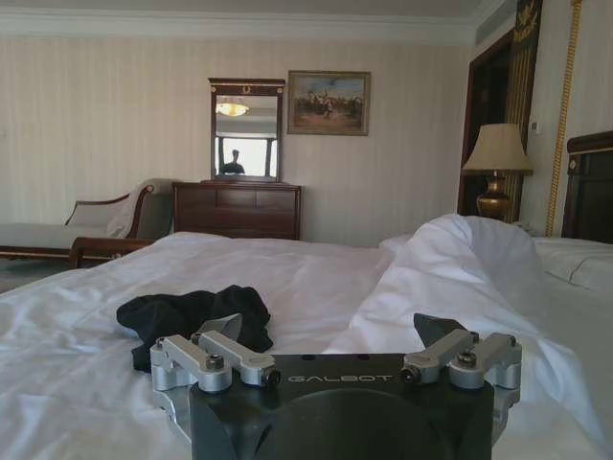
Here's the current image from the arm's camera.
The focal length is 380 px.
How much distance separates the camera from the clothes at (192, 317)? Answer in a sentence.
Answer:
From the lens, the clothes at (192, 317) are about 0.71 meters away.
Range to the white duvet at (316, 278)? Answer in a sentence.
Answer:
From the lens, the white duvet at (316, 278) is about 1.12 meters away.
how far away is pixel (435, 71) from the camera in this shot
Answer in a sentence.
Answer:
The camera is separated from pixel (435, 71) by 3.64 meters.
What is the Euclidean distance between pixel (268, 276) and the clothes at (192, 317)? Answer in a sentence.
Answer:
Measured point to point, pixel (268, 276) and the clothes at (192, 317) are 0.44 meters apart.
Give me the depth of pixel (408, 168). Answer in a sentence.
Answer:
Measured from the camera, pixel (408, 168) is 3.77 meters away.
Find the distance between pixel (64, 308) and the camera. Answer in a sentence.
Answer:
Pixel (64, 308) appears at a camera distance of 0.80 meters.
